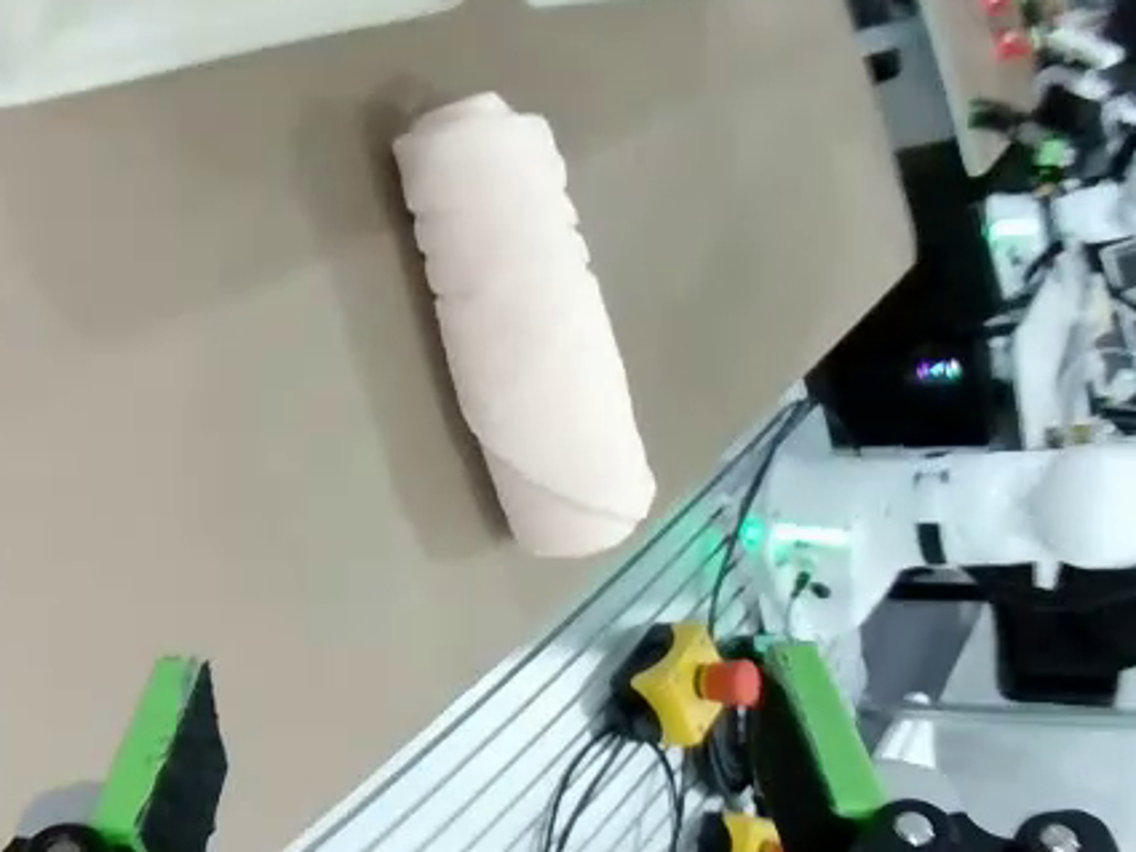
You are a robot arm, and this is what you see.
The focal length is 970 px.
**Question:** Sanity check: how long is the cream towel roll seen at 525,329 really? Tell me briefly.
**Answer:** 210 millimetres or so.

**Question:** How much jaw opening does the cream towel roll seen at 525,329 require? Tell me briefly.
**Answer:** Maybe 73 millimetres.

